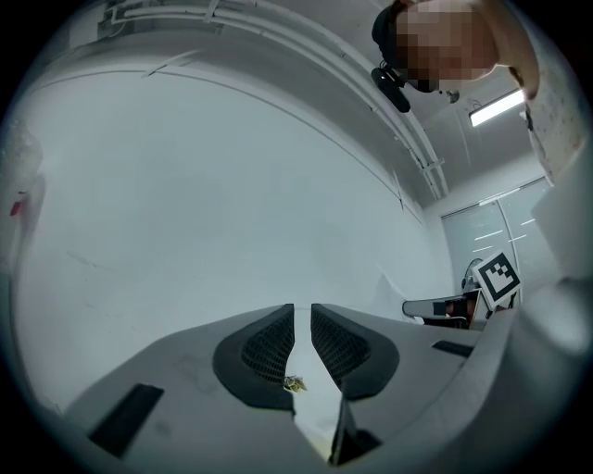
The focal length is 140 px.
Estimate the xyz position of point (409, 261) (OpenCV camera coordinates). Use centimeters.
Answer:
(101.8, 23.6, 107.5)

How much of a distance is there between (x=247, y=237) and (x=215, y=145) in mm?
392

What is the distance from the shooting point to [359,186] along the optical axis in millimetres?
903

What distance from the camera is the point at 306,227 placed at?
0.568m

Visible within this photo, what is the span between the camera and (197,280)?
1.071 feet

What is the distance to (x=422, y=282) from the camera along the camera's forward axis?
3.967 feet

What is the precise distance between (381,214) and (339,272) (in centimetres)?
67.4

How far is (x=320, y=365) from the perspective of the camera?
0.424m

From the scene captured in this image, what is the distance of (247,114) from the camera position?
22.35 inches

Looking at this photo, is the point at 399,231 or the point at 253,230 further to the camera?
the point at 399,231

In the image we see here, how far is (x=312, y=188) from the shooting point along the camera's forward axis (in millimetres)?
650

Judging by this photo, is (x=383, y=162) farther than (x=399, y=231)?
Yes

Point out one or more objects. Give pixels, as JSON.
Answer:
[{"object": "sprig", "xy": [294, 381]}]

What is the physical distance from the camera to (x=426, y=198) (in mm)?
2148

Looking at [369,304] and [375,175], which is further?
[375,175]

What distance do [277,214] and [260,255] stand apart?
16.9 centimetres

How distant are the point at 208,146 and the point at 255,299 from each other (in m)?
0.578

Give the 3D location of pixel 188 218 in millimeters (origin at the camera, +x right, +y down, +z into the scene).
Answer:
(-324, -53, 351)
